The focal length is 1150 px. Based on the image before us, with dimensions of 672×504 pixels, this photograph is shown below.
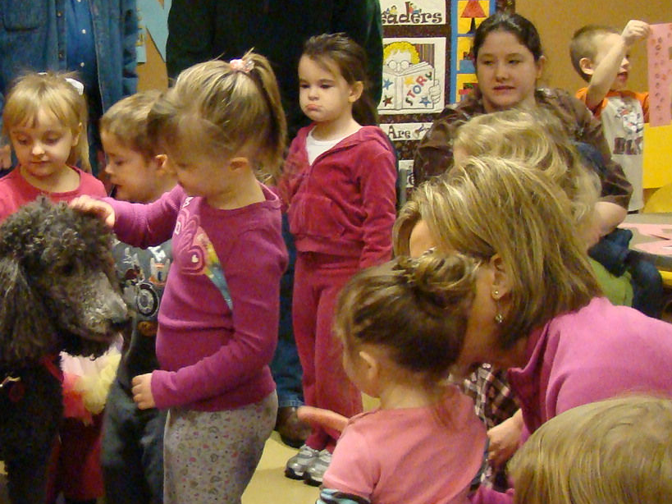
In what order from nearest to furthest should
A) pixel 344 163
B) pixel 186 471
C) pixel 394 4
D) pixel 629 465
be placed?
pixel 629 465 → pixel 186 471 → pixel 344 163 → pixel 394 4

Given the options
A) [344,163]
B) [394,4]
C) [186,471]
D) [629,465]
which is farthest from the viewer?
[394,4]

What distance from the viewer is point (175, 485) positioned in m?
2.30

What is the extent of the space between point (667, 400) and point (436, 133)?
2675mm

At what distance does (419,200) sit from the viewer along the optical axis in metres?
1.96

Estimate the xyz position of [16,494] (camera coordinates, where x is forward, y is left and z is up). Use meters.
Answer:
(2.54, 0.72, -0.55)

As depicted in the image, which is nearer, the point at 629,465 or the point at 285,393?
the point at 629,465

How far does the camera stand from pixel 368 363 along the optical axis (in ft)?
5.95

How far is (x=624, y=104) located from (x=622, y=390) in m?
3.41

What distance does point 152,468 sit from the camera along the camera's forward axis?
8.74ft

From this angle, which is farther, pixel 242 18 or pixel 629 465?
pixel 242 18

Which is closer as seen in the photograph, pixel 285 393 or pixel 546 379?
pixel 546 379

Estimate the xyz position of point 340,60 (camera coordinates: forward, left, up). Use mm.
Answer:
(3502, -10, 581)

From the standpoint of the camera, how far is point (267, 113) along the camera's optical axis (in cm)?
231

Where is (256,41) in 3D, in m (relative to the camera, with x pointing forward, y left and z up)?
(3.80, 0.26, 0.70)

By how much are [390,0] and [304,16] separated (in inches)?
73.0

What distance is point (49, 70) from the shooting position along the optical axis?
3.81m

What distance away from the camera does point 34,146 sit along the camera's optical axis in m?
3.05

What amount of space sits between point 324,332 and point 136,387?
1.43 metres

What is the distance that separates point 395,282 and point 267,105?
0.70 m

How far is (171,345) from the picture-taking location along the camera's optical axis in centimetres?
233

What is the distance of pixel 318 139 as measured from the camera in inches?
143

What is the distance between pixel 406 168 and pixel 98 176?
2073 millimetres
